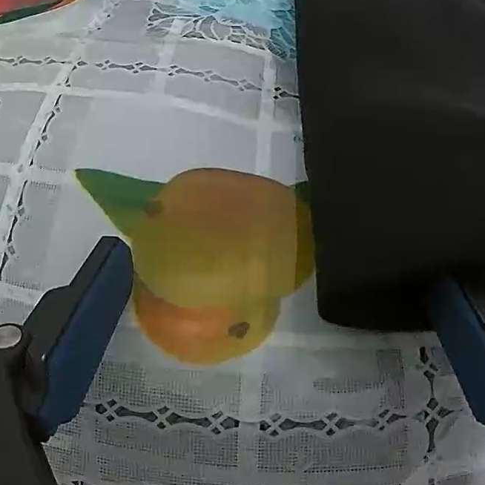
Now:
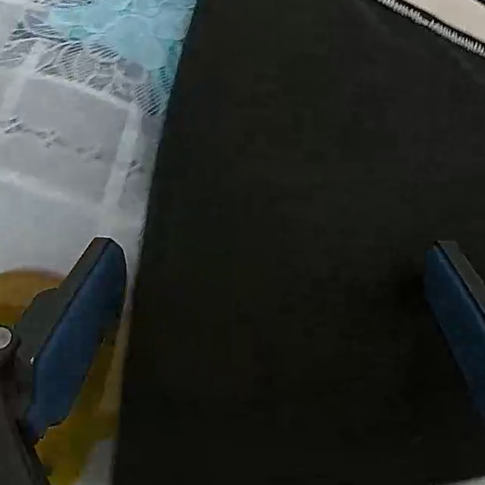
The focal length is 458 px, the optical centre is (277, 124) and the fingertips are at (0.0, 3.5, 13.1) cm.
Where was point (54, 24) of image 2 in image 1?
[185, 7]
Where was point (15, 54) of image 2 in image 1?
[159, 28]
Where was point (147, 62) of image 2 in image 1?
[268, 25]
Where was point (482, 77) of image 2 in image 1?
out of view
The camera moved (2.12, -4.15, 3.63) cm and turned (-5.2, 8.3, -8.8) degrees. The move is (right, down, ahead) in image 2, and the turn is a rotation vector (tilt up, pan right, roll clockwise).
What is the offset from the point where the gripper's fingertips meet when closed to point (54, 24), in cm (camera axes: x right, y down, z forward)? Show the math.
In image 1: (185, 7)
Lens distortion: large, but it mostly cancels out here
With the camera's turn undone = (185, 7) rotated by (5.2, -8.3, 8.8) degrees = (134, -63)
Shift in y = -63 − 24 = -87 px
Pixels from centre = -63 − 124 = -187 px
Depth = (focal length × move down − pixels from centre × move ahead) / shift = (458 × (-4.15) − (-187) × 3.63) / (-87) = (-1900.7 − (-678.81)) / (-87) = -1221.89 / (-87) = 14.0 cm
Right of the camera ≈ -7.6 cm
Down from the camera ≈ -3.4 cm
From the fingertips = (right, down, depth) − fingertips = (-7.6, -3.4, 14.0) − (0.0, 3.5, 13.1) = (-7.6, -6.9, 0.9) cm
Between the fingers? no
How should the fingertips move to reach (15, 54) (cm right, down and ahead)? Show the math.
In image 1: (159, 28)
Lens distortion: large, but it mostly cancels out here
With the camera's turn undone = (159, 28) rotated by (5.2, -8.3, 8.8) degrees = (102, -46)
Shift in y = -46 − 54 = -100 px
Pixels from centre = -46 − 124 = -170 px
Depth = (focal length × move down − pixels from centre × move ahead) / shift = (458 × (-4.15) − (-170) × 3.63) / (-100) = (-1900.7 − (-617.1)) / (-100) = -1283.6 / (-100) = 12.8 cm
Right of the camera ≈ -8.4 cm
Down from the camera ≈ -2.2 cm
From the fingertips = (right, down, depth) − fingertips = (-8.4, -2.2, 12.8) − (0.0, 3.5, 13.1) = (-8.4, -5.7, -0.3) cm
Between the fingers? no
